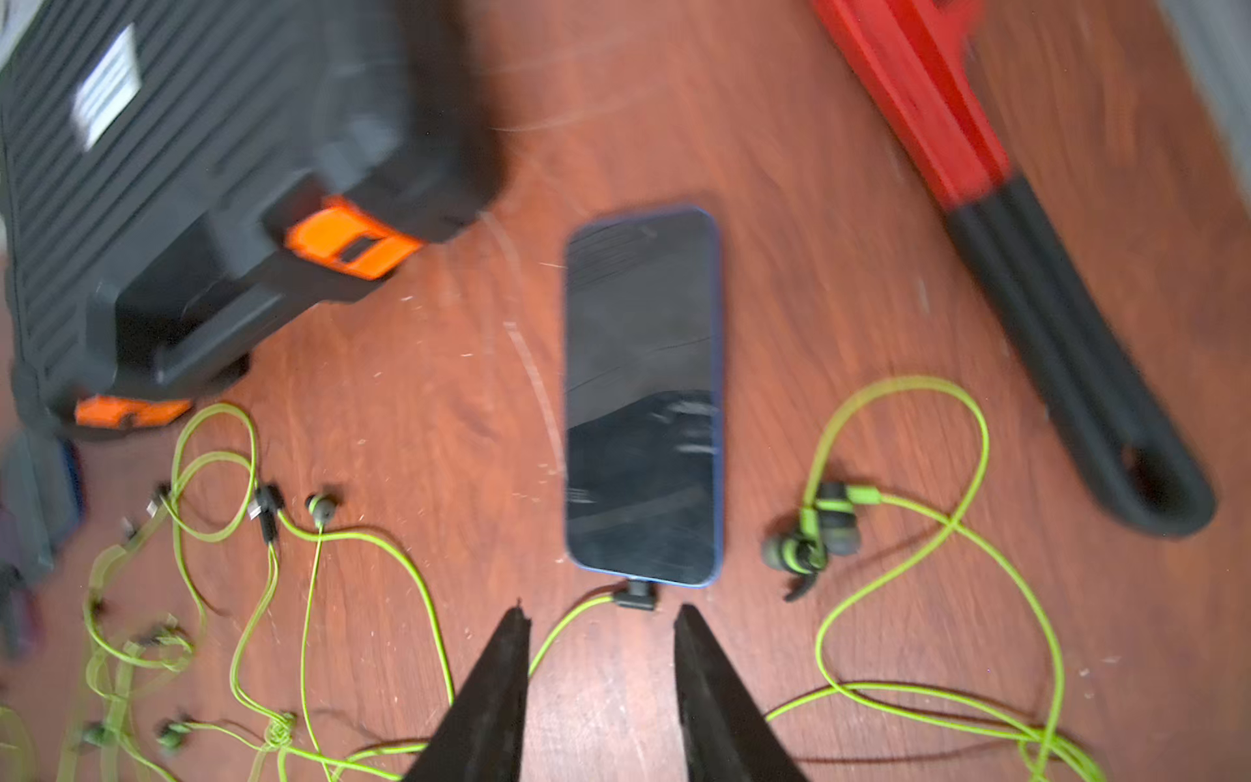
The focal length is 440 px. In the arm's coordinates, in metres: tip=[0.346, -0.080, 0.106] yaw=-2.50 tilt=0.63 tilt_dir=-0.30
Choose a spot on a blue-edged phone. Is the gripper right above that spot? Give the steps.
Blue-edged phone: pixel (645, 451)
Spot straight below the gripper: (698, 522)
Offset right in the image ≈ -0.023 m
Offset up in the image ≈ 0.026 m
Image right, in the arm's axes = (cos(yaw), sin(yaw)) = (cos(-2.50), sin(-2.50)) = (-0.801, -0.598)
Image up, in the arm's axes = (-sin(yaw), cos(yaw)) = (0.598, -0.801)
Move = offset right * image right + offset up * image up = -0.023 * (-0.801, -0.598) + 0.026 * (0.598, -0.801) = (0.034, -0.007) m
Goal = tip + move = (0.346, -0.080) + (0.034, -0.007) = (0.380, -0.087) m
Distance to move = sqrt(0.034^2 + (-0.007)^2) = 0.035 m
Lined up (within 0.02 m)? 0.035 >= 0.02, so no
